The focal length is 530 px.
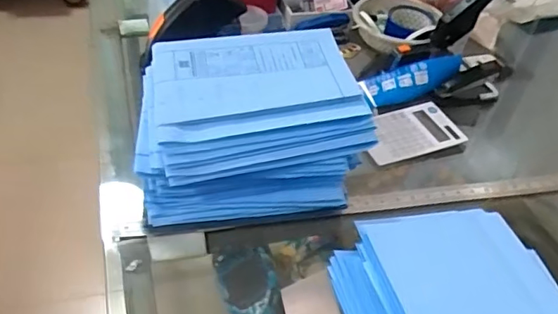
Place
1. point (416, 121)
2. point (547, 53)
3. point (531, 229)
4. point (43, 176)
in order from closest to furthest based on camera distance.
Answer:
point (416, 121) → point (547, 53) → point (531, 229) → point (43, 176)

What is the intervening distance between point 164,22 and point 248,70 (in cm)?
29.5

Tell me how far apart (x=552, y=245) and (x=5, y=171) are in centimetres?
197.1

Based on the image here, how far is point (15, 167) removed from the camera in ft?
6.763

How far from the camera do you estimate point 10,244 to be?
6.834 feet

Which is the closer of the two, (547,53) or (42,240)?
(547,53)

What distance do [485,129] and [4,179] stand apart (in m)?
1.793

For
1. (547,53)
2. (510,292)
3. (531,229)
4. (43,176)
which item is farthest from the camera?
(43,176)

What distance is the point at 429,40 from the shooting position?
1.022 metres

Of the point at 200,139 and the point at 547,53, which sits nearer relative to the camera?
the point at 200,139

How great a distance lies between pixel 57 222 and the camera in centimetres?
205.1

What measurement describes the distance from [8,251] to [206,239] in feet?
5.471

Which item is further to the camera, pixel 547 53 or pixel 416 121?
pixel 547 53

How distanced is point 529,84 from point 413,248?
1.055m

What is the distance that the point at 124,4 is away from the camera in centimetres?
131.8

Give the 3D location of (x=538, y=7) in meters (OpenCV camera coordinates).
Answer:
(0.566, -0.328, 1.177)

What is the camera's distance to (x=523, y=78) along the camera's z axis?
1588 mm

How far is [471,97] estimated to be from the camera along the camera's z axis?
103.4 centimetres

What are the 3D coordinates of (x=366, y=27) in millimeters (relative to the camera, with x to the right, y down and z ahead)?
(181, -267, 1094)

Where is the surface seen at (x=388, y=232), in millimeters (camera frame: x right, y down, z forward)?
(150, 103, 743)

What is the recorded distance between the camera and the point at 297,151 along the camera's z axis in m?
0.730

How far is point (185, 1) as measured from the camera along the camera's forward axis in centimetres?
90.7

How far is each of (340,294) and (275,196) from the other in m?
0.167
